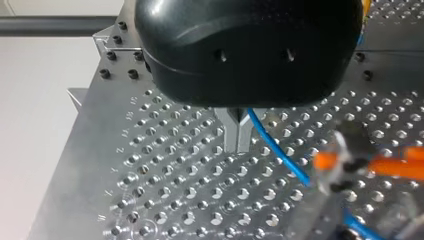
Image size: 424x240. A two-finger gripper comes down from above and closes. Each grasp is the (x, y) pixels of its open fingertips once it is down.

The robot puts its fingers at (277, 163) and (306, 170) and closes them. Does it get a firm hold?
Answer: No

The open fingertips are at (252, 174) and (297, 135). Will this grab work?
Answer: Yes

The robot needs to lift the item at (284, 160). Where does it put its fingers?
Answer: [[280, 174], [301, 160]]

